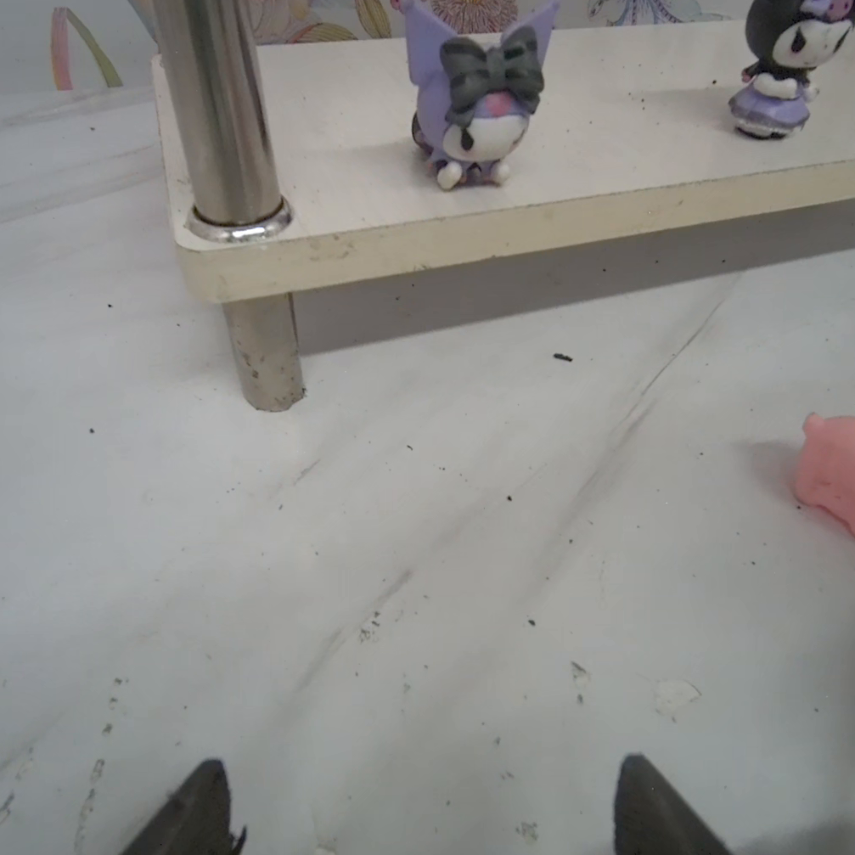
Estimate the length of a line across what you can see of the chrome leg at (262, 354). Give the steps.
Actual span ≈ 2.1 cm
Edge pixels: (235, 359), (297, 349)
Apparent span = sqrt((297 - 235)^2 + (359 - 349)^2) = 63 px
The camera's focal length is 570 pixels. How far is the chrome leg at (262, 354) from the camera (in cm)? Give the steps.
Depth = focal length * actual span / apparent span = 570 * 2.1 / 63 = 19.0 cm
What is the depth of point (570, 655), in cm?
15.7
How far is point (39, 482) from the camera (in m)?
0.189
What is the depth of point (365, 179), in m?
0.194
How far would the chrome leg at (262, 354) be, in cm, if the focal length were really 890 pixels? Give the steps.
Depth = focal length * actual span / apparent span = 890 * 2.1 / 63 = 29.7 cm
